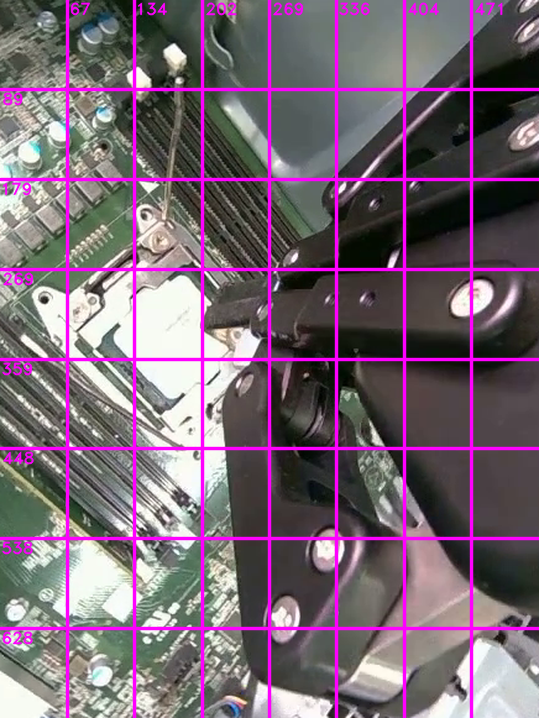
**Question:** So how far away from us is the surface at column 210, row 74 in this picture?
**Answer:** 22.4 centimeters.

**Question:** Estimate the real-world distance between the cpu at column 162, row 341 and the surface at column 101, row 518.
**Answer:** 7.9 centimeters.

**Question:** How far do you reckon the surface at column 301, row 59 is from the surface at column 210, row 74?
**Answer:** 5.7 centimeters.

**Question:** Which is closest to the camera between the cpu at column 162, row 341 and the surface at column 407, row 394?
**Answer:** The surface at column 407, row 394.

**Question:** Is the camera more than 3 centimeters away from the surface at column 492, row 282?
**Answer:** Yes.

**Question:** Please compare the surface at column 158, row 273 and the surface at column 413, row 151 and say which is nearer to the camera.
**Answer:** The surface at column 413, row 151.

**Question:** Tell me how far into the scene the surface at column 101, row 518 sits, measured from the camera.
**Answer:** 20.5 centimeters.

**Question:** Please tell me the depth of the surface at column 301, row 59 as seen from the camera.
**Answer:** 18.6 centimeters.

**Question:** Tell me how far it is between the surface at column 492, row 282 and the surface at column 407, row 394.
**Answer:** 2.2 centimeters.

